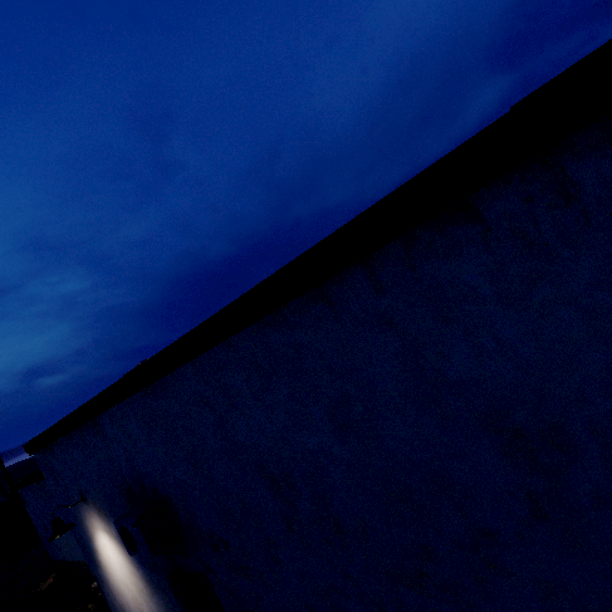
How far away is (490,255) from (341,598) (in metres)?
3.70

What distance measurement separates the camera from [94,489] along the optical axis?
718cm

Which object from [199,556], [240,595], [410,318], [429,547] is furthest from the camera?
[199,556]

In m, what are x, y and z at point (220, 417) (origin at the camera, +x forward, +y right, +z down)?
(4.38, -0.91, 1.21)

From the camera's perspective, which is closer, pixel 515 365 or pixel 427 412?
pixel 515 365

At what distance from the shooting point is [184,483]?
5249mm

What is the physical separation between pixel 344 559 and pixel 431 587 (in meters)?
0.85

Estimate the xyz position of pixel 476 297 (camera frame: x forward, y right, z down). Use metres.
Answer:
(2.45, 1.06, -0.05)

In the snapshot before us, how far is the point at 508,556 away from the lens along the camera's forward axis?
2.81 metres

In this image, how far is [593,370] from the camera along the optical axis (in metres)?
2.18

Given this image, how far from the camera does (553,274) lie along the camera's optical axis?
2.17 meters

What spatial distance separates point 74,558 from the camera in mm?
14857

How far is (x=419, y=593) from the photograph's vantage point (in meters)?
3.40

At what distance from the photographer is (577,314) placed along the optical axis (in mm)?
2155

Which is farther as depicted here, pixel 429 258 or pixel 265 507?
pixel 265 507

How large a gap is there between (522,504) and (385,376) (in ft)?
3.96

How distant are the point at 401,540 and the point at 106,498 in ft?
18.7

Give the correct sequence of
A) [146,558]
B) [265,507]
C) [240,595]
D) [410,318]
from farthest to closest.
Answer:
[146,558] > [240,595] > [265,507] > [410,318]

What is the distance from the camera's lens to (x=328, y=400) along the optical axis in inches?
134

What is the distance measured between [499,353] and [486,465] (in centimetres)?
83

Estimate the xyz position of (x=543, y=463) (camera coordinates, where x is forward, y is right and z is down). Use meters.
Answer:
(2.48, 1.49, 0.98)

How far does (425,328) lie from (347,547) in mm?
2382

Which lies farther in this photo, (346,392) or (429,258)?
(346,392)
